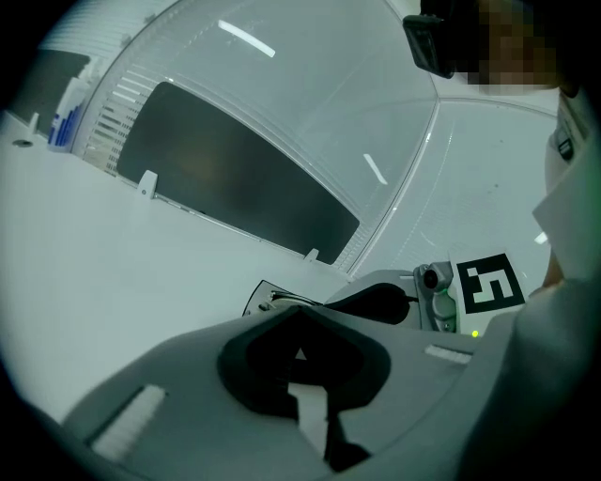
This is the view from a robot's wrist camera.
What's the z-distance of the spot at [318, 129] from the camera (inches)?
16.1 inches.
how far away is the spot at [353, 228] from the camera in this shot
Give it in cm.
About 69.0 centimetres from the camera.
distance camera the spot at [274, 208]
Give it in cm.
Depth: 44.5 centimetres.
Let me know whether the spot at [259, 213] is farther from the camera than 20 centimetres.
yes
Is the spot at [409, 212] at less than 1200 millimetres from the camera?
yes
